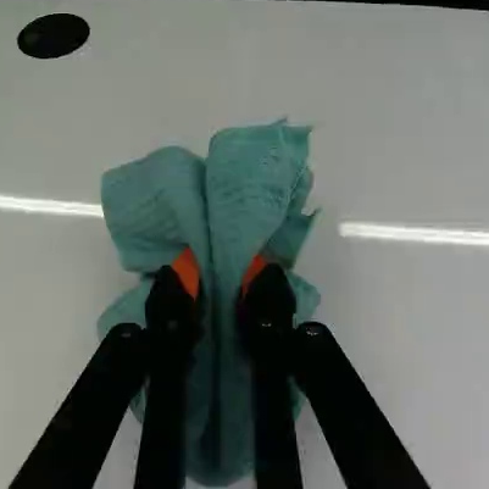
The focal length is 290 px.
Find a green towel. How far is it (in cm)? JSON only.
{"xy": [231, 205], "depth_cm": 15.6}
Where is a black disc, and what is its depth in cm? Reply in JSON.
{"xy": [53, 37], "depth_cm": 36.0}
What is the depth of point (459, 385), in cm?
19.7
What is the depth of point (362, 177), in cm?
27.5
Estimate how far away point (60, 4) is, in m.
0.391
